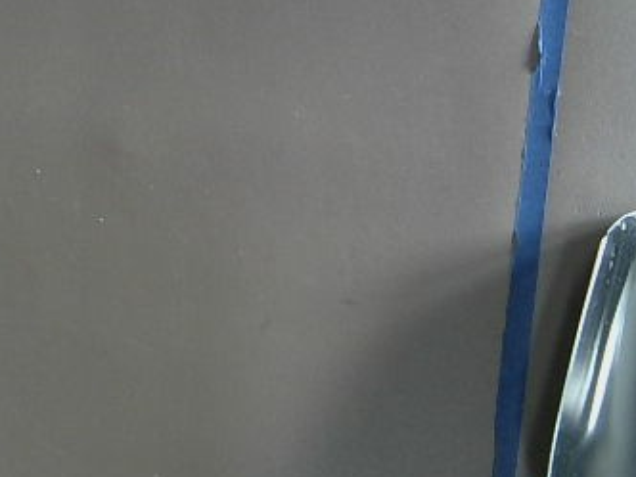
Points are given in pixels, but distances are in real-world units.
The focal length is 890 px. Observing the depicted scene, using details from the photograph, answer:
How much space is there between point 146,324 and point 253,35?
0.12 metres

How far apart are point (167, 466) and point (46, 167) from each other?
0.396 feet

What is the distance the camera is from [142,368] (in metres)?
0.33

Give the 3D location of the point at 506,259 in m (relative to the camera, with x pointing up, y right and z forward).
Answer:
(-0.008, 0.069, 0.332)

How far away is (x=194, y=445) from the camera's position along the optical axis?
333mm

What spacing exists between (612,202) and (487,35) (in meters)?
0.08

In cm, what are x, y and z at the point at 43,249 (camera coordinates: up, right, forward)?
(-0.4, -10.3, 32.5)

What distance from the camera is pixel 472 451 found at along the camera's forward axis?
33.7 centimetres

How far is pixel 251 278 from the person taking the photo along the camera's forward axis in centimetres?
32.9

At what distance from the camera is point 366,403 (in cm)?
33.4

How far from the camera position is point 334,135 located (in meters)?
0.33

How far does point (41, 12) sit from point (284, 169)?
4.25 inches

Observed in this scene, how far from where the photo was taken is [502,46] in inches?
12.87

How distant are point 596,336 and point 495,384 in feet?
0.14

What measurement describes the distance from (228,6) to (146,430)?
0.527 feet

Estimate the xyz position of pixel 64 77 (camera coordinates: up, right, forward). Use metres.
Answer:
(0.060, -0.094, 0.321)

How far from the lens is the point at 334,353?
1.090 ft

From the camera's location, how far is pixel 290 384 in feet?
1.09

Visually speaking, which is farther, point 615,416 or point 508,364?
point 508,364
